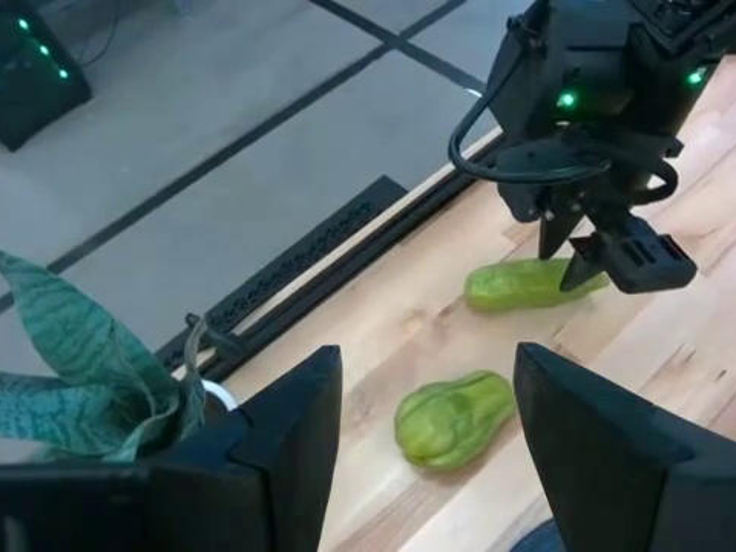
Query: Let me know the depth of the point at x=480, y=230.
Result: 537 mm
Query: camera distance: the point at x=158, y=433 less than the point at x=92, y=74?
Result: yes
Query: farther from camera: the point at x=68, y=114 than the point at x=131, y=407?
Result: yes
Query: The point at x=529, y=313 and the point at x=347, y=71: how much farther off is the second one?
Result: 1702 mm
